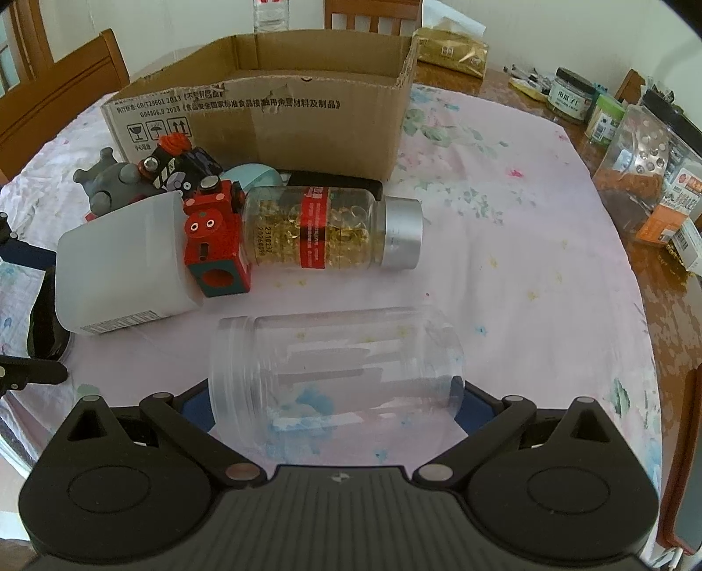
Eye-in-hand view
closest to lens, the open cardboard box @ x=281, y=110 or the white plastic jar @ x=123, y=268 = The white plastic jar
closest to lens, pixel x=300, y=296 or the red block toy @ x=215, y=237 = The red block toy @ x=215, y=237
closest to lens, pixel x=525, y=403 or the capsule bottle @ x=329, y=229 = Pixel x=525, y=403
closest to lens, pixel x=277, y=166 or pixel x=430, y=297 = Pixel x=430, y=297
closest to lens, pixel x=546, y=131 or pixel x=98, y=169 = Pixel x=98, y=169
